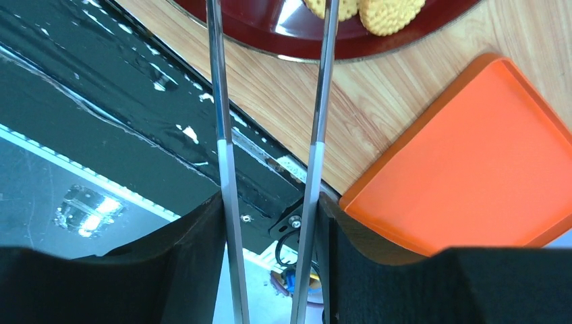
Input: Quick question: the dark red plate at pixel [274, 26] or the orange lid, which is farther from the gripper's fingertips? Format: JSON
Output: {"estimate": "orange lid"}
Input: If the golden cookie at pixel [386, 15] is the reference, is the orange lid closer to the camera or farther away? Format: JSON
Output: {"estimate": "farther"}
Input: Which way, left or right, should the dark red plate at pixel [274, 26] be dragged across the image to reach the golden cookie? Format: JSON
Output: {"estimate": "right"}
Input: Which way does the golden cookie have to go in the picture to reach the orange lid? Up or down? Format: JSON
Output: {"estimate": "down"}
